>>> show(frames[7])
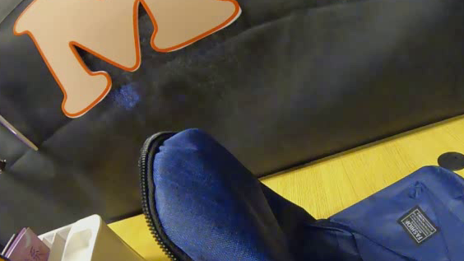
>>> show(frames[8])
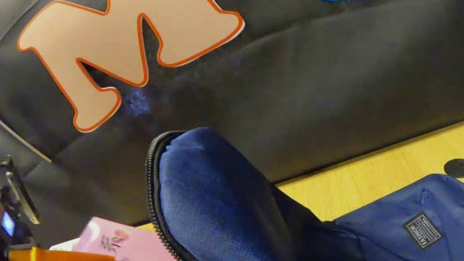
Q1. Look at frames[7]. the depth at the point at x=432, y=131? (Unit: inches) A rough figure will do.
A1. roughly 15 in

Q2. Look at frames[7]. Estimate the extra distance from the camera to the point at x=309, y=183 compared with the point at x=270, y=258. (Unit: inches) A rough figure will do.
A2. roughly 13 in

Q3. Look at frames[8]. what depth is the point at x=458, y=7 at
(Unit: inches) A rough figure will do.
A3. roughly 10 in

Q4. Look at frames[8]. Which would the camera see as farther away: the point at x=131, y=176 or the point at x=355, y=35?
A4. the point at x=131, y=176

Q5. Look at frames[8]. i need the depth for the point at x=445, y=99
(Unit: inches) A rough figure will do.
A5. roughly 14 in

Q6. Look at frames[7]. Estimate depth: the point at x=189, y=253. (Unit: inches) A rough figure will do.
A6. roughly 4 in

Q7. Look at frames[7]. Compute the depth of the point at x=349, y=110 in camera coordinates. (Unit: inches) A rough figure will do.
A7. roughly 16 in

